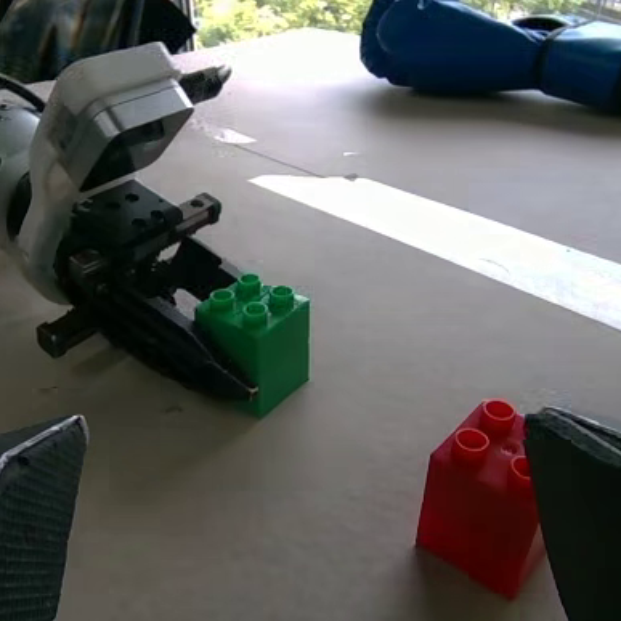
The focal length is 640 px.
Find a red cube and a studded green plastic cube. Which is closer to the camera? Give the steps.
Red cube: pixel (478, 515), depth ≈ 16.8 cm
Studded green plastic cube: pixel (254, 321), depth ≈ 22.1 cm
Comparison: 16.8 < 22.1
Closer to the camera: red cube
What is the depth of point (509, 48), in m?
0.534
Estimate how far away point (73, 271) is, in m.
0.255
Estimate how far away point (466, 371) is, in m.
0.253
